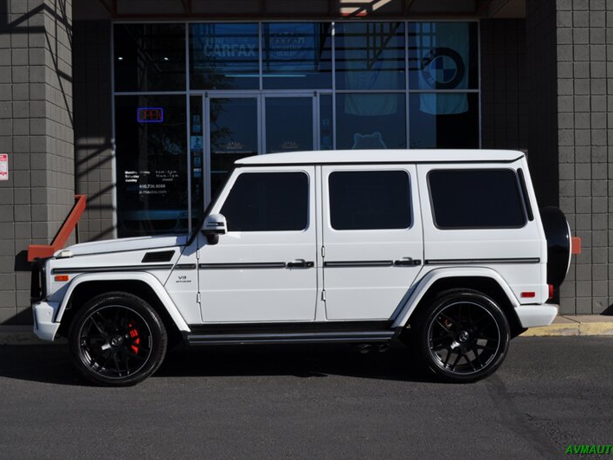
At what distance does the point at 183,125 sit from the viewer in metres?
12.2

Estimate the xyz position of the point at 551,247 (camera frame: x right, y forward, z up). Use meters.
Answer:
(2.29, 6.14, -0.16)

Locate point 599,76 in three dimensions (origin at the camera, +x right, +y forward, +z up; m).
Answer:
(3.94, 8.78, 2.06)

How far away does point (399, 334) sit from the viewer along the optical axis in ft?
20.1

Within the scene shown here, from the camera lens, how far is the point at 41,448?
449cm

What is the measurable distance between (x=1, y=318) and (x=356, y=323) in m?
5.20

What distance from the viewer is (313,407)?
5344mm

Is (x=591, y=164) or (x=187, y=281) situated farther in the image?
(x=591, y=164)

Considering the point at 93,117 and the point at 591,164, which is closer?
the point at 591,164

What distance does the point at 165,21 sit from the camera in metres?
12.1

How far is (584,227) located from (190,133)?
703 centimetres

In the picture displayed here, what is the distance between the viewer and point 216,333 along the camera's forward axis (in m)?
5.90

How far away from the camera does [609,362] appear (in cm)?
674

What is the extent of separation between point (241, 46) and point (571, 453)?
9.85 meters

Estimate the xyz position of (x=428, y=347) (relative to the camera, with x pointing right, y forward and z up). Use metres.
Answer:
(1.09, 5.88, -1.06)

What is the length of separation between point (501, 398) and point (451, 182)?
196cm

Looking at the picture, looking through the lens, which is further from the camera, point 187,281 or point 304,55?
point 304,55

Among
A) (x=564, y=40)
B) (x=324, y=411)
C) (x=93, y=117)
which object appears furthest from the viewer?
(x=93, y=117)

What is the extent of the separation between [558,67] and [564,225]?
348cm

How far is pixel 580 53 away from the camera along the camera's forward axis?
8753mm

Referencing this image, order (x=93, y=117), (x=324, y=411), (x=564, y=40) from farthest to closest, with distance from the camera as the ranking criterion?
1. (x=93, y=117)
2. (x=564, y=40)
3. (x=324, y=411)

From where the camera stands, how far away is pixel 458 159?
6029 mm

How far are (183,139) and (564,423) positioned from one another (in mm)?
8976
